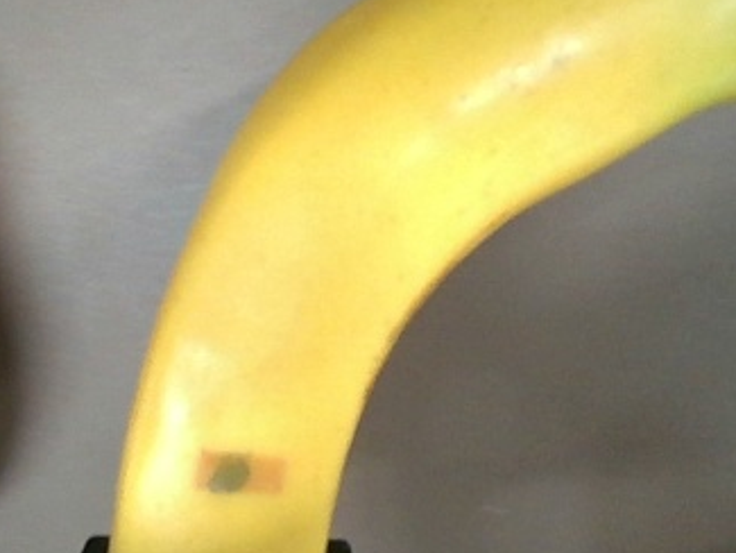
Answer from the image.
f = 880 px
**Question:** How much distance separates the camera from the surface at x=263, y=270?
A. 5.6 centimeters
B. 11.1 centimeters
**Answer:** B

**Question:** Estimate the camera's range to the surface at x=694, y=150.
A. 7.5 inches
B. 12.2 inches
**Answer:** A

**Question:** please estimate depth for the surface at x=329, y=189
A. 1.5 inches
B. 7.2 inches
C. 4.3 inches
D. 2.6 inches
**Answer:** C

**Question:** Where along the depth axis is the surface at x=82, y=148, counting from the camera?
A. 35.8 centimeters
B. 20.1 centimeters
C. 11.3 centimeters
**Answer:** B

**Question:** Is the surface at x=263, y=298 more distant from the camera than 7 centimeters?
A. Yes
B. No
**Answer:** A

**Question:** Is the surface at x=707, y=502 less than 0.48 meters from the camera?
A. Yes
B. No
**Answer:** A

